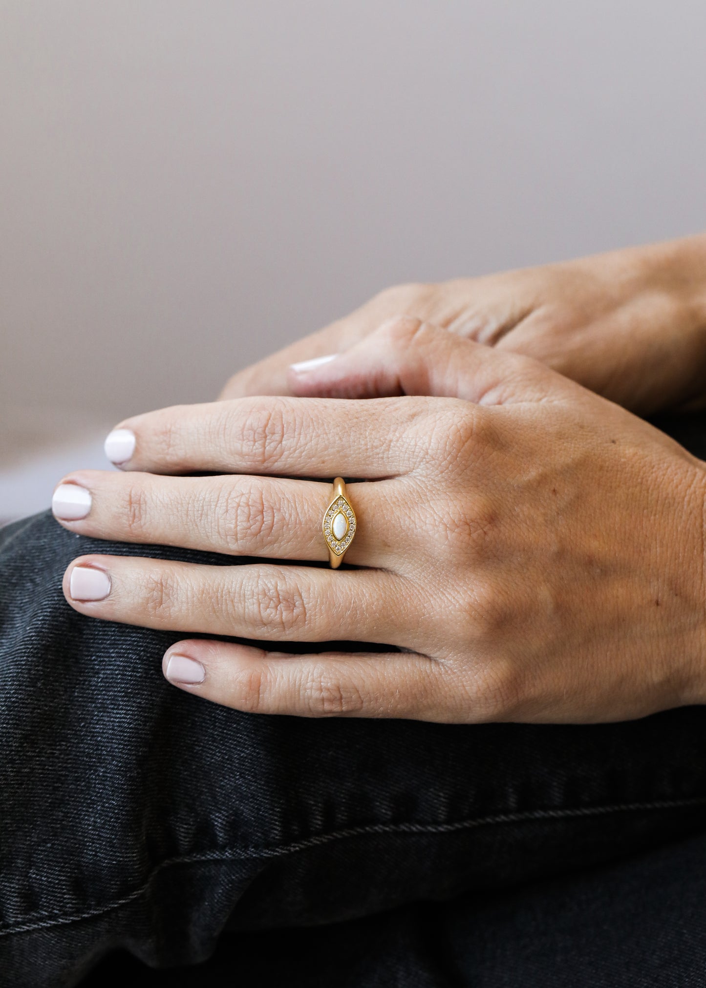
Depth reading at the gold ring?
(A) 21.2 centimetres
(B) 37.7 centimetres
A
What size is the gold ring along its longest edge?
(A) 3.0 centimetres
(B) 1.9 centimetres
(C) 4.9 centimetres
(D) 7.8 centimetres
B
